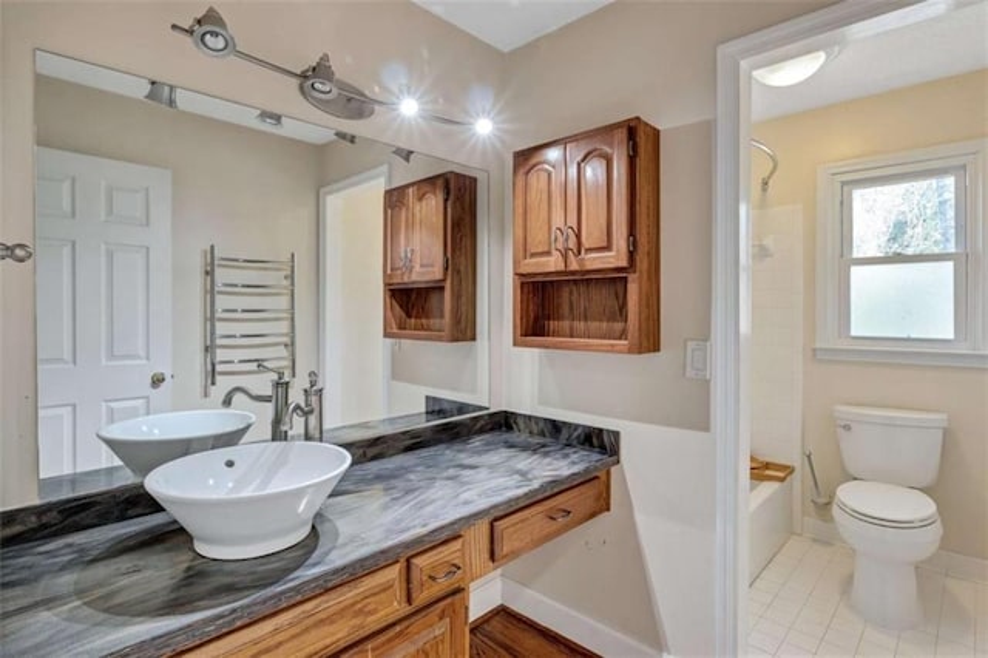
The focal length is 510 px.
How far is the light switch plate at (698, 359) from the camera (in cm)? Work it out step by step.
Opposite edges: (697, 339), (697, 379)
Real size ≈ 12.8 cm
Size in the image = 379 - 339 = 40 px
Distance = focal length * real size / size in the image = 510 * 12.8 / 40 = 163.2 cm
